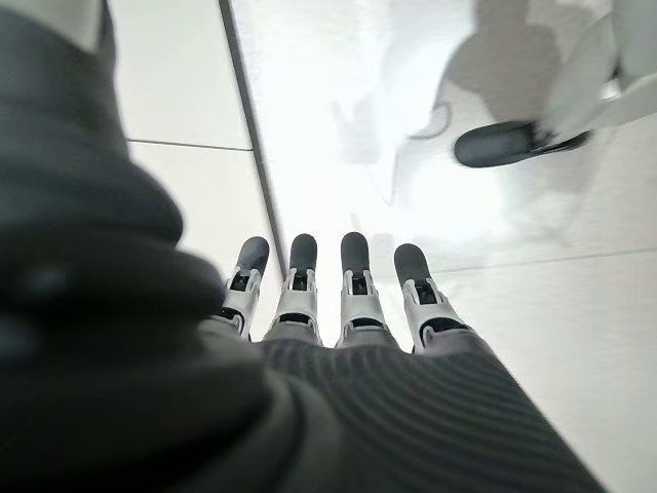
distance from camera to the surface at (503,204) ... 49.2 cm
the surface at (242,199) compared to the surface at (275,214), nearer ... The surface at (242,199)
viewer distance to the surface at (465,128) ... 48.9 cm
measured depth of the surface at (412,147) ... 52.3 cm
